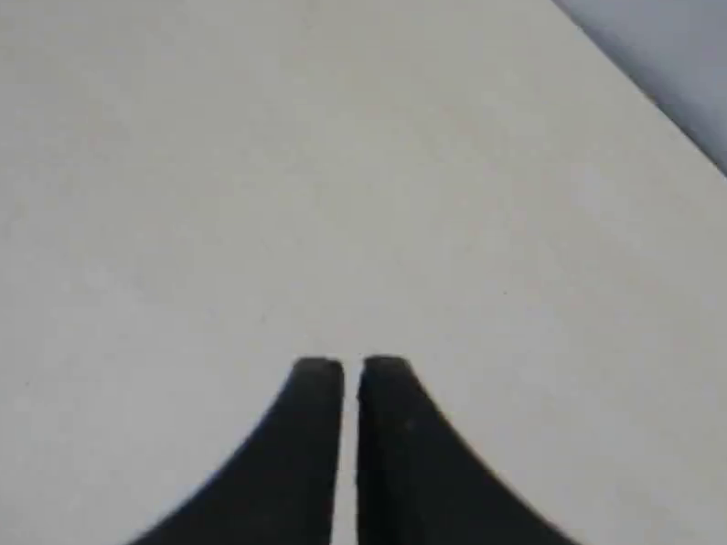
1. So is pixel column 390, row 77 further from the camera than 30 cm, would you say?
Yes.
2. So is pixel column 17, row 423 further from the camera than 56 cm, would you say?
No.
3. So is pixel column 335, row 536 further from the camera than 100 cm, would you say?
No.
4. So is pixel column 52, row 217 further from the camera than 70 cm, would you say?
No.
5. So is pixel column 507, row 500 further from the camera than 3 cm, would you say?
Yes.
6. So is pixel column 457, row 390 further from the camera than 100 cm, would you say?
No.
